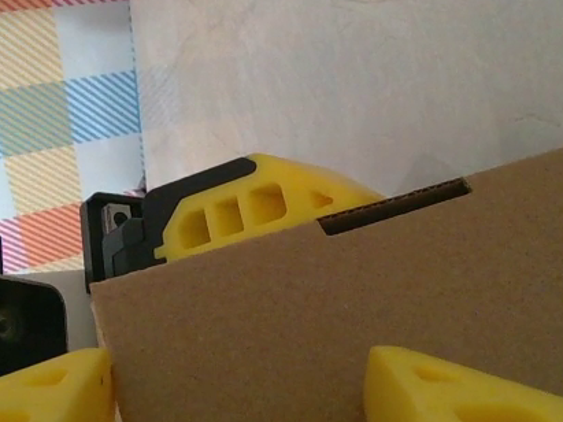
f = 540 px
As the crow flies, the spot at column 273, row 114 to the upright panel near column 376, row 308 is 232 mm.
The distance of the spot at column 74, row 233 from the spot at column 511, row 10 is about 681 mm.
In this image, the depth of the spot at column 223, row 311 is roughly 100 mm.
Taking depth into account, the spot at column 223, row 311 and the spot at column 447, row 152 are 135 mm apart.
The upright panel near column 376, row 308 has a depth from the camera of 105 mm.
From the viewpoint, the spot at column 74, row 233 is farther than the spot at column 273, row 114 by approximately 413 mm.
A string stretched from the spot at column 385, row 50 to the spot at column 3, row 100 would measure 530 mm.
